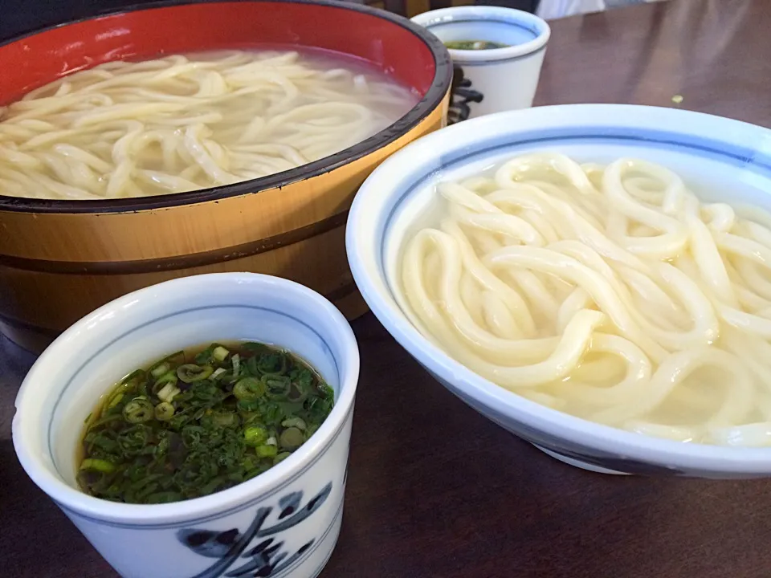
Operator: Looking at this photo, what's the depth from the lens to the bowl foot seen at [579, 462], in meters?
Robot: Approximately 0.280 meters
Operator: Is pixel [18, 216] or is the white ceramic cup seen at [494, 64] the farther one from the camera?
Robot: The white ceramic cup seen at [494, 64]
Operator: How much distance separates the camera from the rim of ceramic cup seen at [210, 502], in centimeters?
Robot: Approximately 21.5 centimeters
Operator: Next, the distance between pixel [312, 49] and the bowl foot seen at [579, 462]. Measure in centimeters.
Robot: Approximately 30.9 centimeters
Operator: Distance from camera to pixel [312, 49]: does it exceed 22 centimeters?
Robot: Yes
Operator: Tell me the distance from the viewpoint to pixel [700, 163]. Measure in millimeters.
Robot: Approximately 347 millimeters
